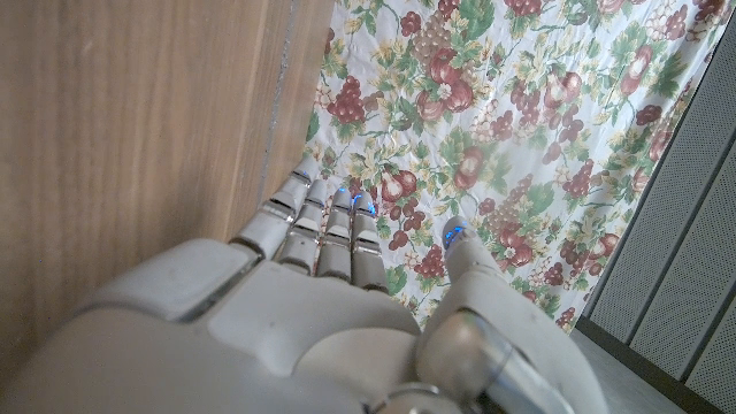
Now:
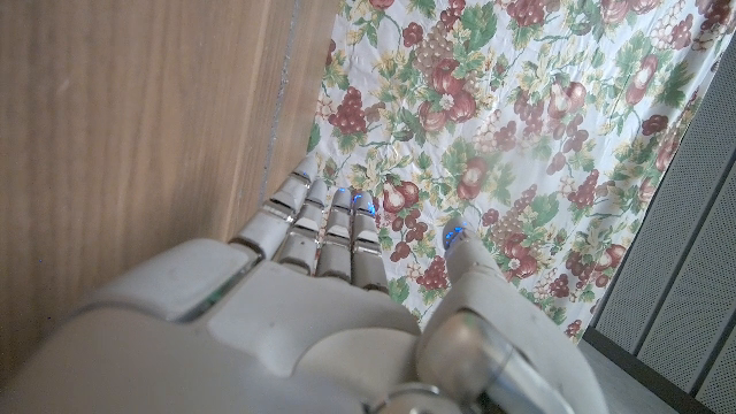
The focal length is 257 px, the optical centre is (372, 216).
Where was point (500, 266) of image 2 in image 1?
[496, 256]
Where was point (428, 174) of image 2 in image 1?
[425, 163]
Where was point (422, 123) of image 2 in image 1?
[420, 113]
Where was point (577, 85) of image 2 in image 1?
[573, 75]
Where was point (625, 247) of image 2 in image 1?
[617, 236]
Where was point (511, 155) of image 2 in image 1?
[507, 145]
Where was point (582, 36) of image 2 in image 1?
[578, 26]
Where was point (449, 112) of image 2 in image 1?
[446, 101]
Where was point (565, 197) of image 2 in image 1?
[560, 186]
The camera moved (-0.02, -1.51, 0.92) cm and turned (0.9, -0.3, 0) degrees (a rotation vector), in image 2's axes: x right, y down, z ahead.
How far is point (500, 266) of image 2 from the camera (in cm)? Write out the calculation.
Same point in image 1: (496, 256)
Lens distortion: small
Without the rotation = (496, 256) rotated by (-0.9, 0.3, 0) degrees = (498, 260)
Parallax in y = 260 − 266 = -6 px, too small to triangulate
Depth by eye ≈ 67.0 cm
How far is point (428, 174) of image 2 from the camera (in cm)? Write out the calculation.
Same point in image 1: (425, 163)
Lens distortion: small
Without the rotation = (425, 163) rotated by (-0.9, 0.3, 0) degrees = (426, 167)
Parallax in y = 167 − 174 = -7 px, too small to triangulate
Depth by eye ≈ 59.7 cm
